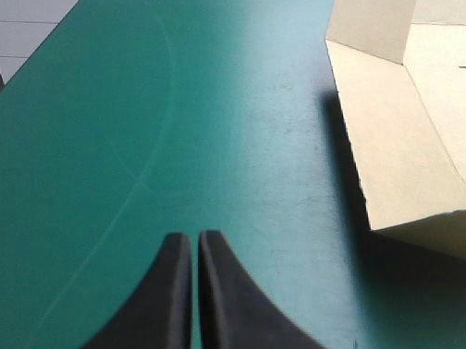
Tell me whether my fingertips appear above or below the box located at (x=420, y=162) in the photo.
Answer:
In the photo, the fingertips are below the box located at (x=420, y=162).
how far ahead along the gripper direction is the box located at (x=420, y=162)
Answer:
Close to 9 inches.
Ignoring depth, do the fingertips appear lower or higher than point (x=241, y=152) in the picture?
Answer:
The fingertips are lower in the picture.
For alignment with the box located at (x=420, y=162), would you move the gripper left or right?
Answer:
Right, as far as I can tell.
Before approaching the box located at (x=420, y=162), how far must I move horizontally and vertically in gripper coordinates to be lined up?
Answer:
It's 7 inches to the right and 3 inches down.
